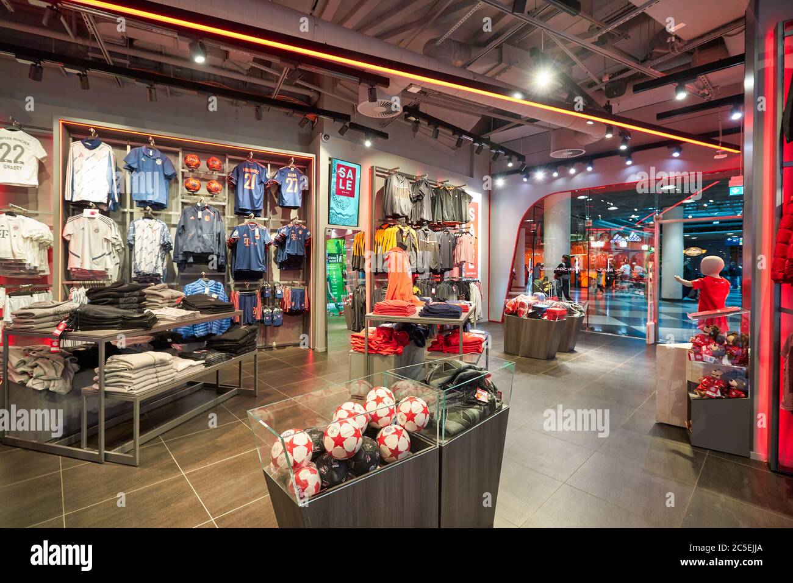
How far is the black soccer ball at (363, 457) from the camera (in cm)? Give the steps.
Edge pixels: (363, 436), (363, 474)
Physical span ≈ 13.2 cm
Apparent span = 474 - 436 = 38 px
Focal length ≈ 350 px
Depth = focal length · physical span / apparent span = 350 · 13.2 / 38 = 121.6 cm
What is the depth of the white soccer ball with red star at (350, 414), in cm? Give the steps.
Edge pixels: (335, 410), (368, 423)
Physical span ≈ 13.8 cm
Apparent span = √((368 - 335)² + (423 - 410)²) = 35 px
Depth = focal length · physical span / apparent span = 350 · 13.8 / 35 = 138.0 cm
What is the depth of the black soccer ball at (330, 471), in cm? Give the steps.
Edge pixels: (324, 453), (332, 487)
Physical span ≈ 11.6 cm
Apparent span = √((332 - 324)² + (487 - 453)²) = 35 px
Depth = focal length · physical span / apparent span = 350 · 11.6 / 35 = 116.0 cm
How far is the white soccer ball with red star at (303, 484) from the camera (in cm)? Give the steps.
Edge pixels: (289, 489), (319, 472)
Physical span ≈ 10.6 cm
Apparent span = √((319 - 289)² + (489 - 472)²) = 34 px
Depth = focal length · physical span / apparent span = 350 · 10.6 / 34 = 109.1 cm
